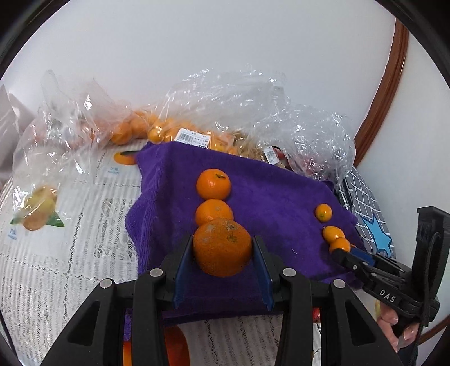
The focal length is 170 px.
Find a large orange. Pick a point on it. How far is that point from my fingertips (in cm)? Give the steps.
Where the fingertips would meet: at (221, 240), depth ≈ 13.1 cm
Large orange: at (222, 244), depth ≈ 10.1 cm
Forward = object depth - fingertip depth = 10.1 - 13.1 = -3.0 cm
Right of the fingertips ≈ 0.1 cm
Down from the fingertips ≈ -0.5 cm
Distance = sqrt(forward^2 + right^2 + down^2) = sqrt((-3.0)^2 + 0.1^2 + (-0.5)^2) = 3.0 cm
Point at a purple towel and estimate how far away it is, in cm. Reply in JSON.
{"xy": [274, 202], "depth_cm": 26.7}
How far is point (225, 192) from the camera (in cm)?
20.7
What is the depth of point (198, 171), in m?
0.242
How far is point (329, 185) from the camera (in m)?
0.345
